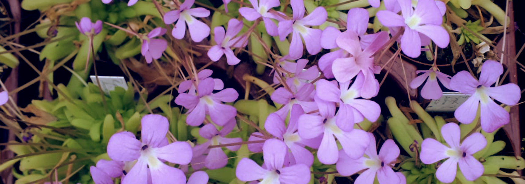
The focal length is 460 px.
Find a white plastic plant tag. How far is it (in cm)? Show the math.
Position in the image: (447, 102)
Edge pixels: (424, 109), (470, 95)
Size in the image = sqrt((470 - 424)^2 + (109 - 95)^2) = 48 px
Actual size: about 2.2 cm
Depth = focal length * actual size / size in the image = 460 * 2.2 / 48 = 21.1 cm
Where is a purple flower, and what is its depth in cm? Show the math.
Position in the image: (484, 96)
Edge pixels: (465, 70), (499, 127)
Size in the image = sqrt((499 - 465)^2 + (127 - 70)^2) = 66 px
Actual size: about 2.3 cm
Depth = focal length * actual size / size in the image = 460 * 2.3 / 66 = 16.0 cm
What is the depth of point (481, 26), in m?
0.228
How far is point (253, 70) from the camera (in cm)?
24.1
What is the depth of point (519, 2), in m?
0.237
